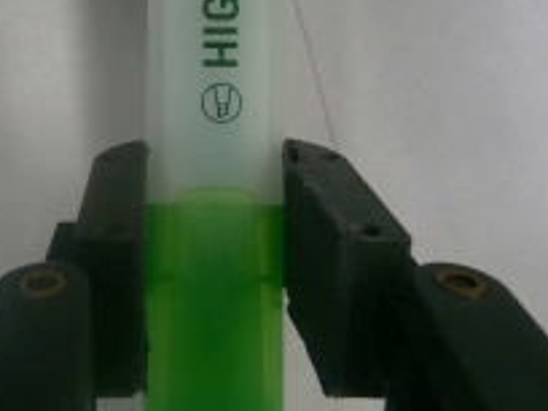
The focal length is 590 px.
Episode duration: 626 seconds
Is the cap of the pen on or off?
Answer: The cap appears to be on.
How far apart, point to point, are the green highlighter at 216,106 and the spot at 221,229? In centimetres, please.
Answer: 1.8
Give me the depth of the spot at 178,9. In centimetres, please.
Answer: 8.3
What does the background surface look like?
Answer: A plain, pale grey surface
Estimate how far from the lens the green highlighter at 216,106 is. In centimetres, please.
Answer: 8.3
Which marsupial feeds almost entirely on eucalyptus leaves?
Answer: The koala
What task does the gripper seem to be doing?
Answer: Gripping a highlighter pen
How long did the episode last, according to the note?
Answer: 626 seconds
